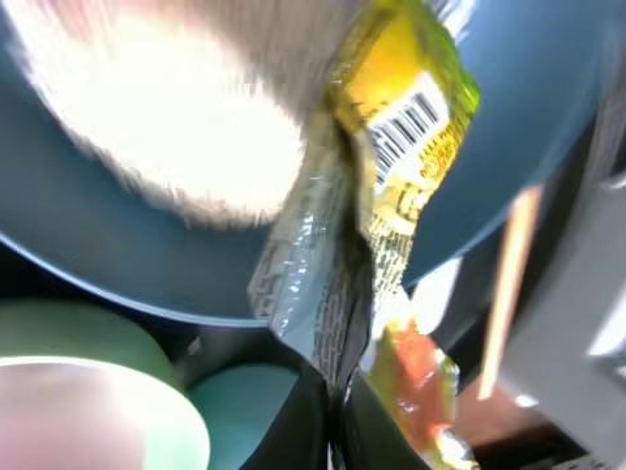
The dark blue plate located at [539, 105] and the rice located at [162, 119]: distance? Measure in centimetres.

around 14.1 centimeters

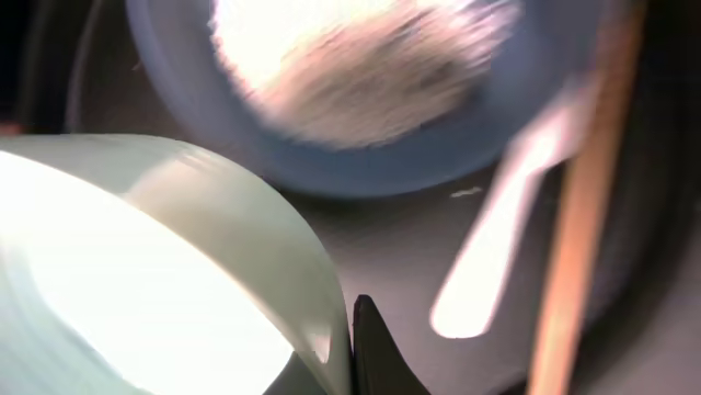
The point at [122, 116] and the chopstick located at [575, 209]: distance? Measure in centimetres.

around 26.2 centimeters

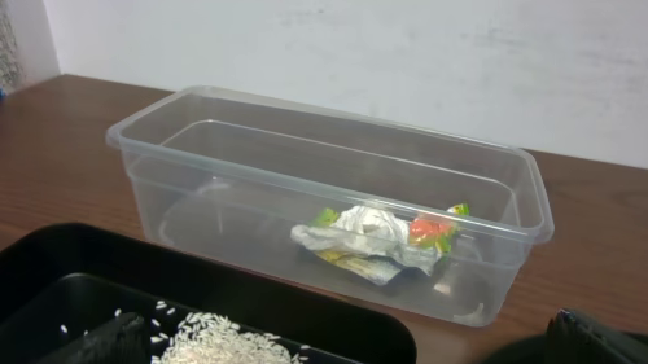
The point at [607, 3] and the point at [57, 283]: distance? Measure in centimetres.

around 63.8 centimeters

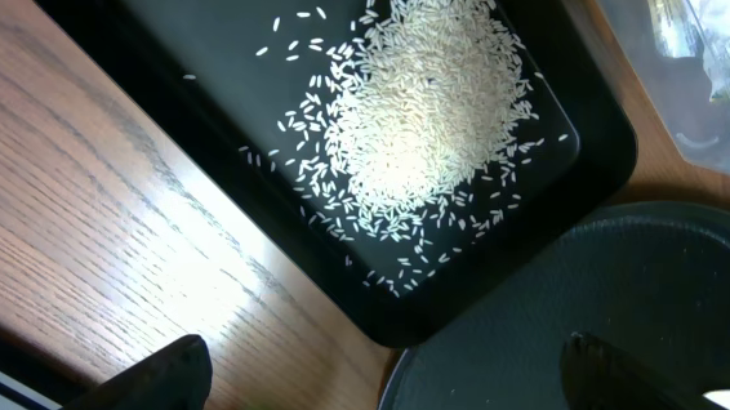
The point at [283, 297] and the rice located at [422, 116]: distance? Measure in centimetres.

around 14.5 centimeters

